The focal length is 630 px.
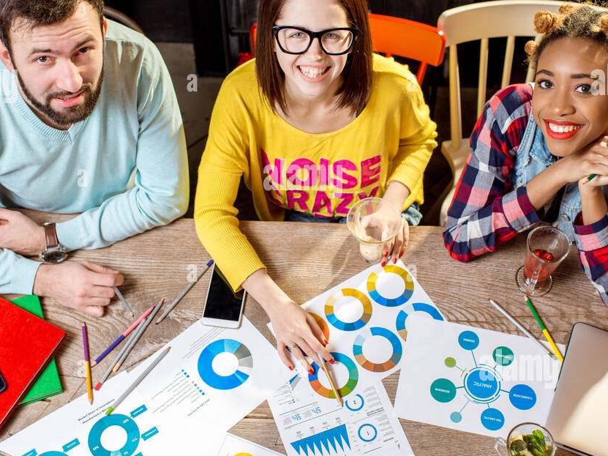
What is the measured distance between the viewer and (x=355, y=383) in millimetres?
1275

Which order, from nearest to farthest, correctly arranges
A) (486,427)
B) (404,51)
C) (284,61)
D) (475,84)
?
1. (486,427)
2. (284,61)
3. (404,51)
4. (475,84)

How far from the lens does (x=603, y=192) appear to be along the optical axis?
1420 mm

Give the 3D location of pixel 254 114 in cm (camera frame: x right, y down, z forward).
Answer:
(-13, -28, 158)

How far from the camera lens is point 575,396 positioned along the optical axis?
1.23 m

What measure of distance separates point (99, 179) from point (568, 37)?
1182 millimetres

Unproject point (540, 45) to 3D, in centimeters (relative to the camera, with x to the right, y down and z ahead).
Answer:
(53, -41, 141)

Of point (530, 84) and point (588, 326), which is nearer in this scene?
point (588, 326)

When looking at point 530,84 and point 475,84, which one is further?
point 475,84

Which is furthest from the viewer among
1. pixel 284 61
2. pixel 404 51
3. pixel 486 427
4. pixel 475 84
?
pixel 475 84

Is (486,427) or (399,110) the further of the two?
(399,110)

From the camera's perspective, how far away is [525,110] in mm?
1450

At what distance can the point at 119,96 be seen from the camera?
154cm

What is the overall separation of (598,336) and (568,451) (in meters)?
0.25

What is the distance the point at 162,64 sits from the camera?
164 cm

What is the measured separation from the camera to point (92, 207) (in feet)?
5.71

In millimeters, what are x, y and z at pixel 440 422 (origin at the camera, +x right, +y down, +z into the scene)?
(264, 375, 1227)

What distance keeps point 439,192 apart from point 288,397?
1739 mm

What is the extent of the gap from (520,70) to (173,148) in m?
2.13

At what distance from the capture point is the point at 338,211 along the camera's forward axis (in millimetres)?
1842

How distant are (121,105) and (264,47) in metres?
0.39

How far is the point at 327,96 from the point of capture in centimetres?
156

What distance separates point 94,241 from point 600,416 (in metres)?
1.13
